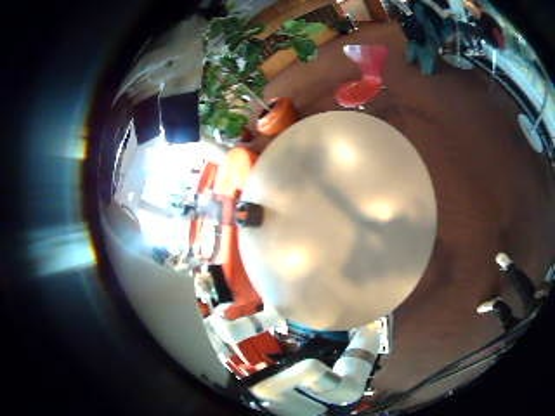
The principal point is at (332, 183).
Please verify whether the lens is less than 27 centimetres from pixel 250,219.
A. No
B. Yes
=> A
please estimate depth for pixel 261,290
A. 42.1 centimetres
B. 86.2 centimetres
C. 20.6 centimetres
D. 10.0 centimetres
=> A
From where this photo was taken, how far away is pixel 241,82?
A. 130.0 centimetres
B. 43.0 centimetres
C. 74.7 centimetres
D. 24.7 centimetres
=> A
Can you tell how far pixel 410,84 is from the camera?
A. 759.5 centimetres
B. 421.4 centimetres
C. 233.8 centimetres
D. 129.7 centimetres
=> D
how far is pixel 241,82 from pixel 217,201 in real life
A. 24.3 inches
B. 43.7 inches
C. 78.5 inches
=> C
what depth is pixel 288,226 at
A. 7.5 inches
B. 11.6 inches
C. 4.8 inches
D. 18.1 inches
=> D
